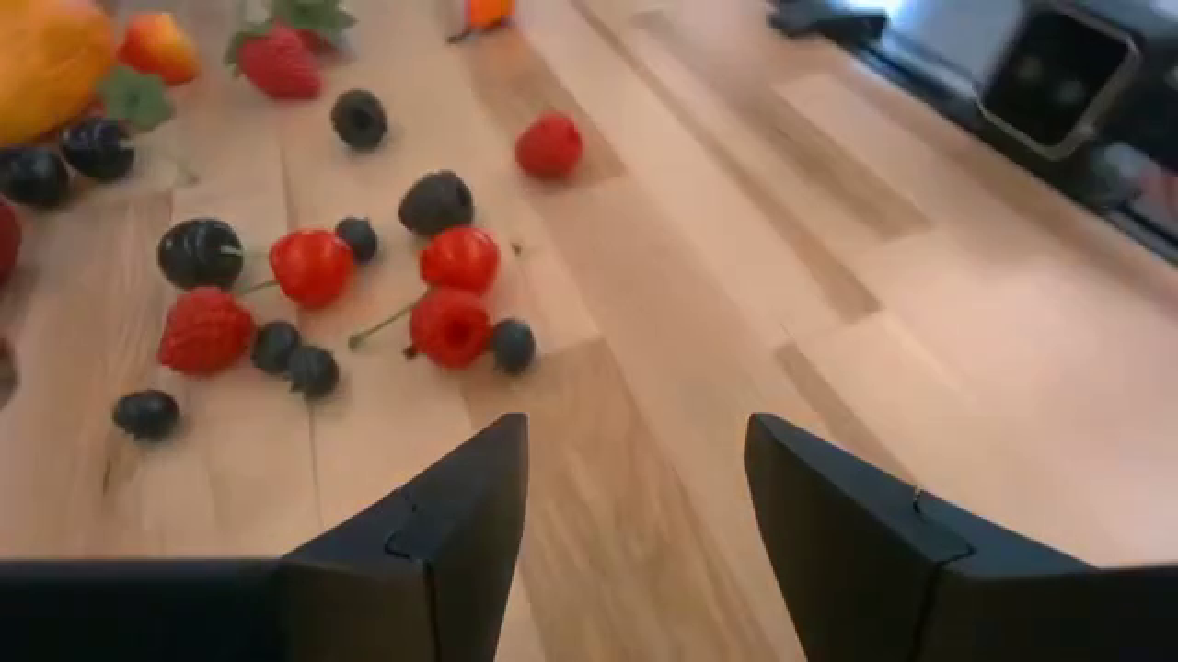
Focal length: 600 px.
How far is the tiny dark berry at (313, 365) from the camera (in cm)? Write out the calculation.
True size ≈ 1.5 cm
Edges: (313, 346), (313, 398)
Size in pixels = 398 − 346 = 52 px
Distance from the camera = focal length × true size ÷ size in pixels = 600 × 1.5 ÷ 52 = 17.3 cm
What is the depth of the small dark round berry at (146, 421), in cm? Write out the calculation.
True size ≈ 1.3 cm
Edges: (146, 390), (146, 438)
Size in pixels = 438 − 390 = 48 px
Distance from the camera = focal length × true size ÷ size in pixels = 600 × 1.3 ÷ 48 = 16.2 cm
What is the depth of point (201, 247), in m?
0.192
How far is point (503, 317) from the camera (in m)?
0.193
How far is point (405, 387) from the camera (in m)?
0.176
